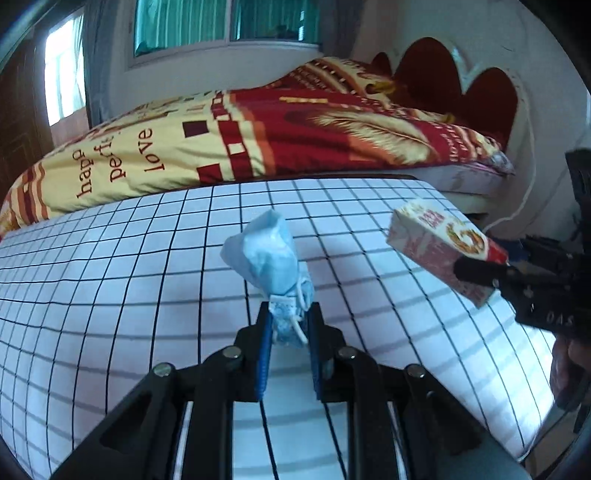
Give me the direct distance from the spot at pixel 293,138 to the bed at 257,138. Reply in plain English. Around 7 cm, point to point.
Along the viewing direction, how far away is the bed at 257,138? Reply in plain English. 39 cm, roughly.
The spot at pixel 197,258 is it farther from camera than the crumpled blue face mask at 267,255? yes
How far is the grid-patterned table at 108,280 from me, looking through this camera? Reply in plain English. That's 20 cm.
